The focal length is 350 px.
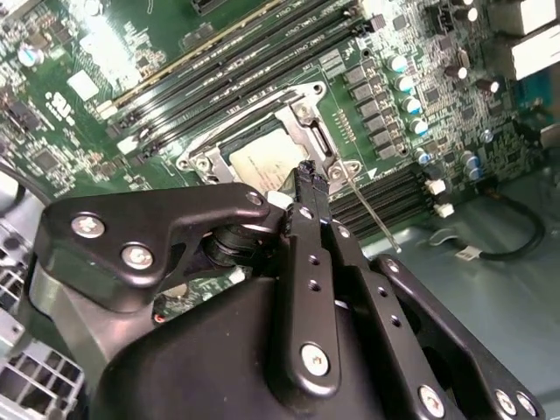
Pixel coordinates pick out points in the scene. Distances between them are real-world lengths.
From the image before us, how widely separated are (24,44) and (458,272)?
27.4 centimetres

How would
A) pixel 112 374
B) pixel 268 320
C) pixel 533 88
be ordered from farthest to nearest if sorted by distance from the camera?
pixel 533 88 → pixel 268 320 → pixel 112 374

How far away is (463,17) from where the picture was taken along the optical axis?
173 mm

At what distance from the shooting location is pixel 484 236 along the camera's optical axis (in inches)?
8.37

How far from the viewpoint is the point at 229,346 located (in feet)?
0.217

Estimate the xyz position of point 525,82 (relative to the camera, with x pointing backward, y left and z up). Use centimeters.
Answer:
(-19.5, -14.0, 7.2)

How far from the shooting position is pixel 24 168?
0.218 metres

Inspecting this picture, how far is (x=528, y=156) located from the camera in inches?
8.86

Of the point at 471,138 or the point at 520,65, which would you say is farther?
the point at 471,138

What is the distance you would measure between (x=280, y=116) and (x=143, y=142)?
81 mm

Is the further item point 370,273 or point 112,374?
point 370,273

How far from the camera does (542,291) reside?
0.565 feet

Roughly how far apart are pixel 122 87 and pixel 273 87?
3.39 inches

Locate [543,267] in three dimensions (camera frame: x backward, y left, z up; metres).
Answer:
(-0.180, -0.139, -0.031)

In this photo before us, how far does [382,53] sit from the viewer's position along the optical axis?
190mm

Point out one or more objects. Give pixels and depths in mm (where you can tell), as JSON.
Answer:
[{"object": "silvery cpu cover", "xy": [311, 130], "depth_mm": 205}, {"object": "thin wire locking lever", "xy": [372, 213]}]

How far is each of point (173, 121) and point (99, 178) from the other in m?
0.067

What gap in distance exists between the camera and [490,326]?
0.174 metres
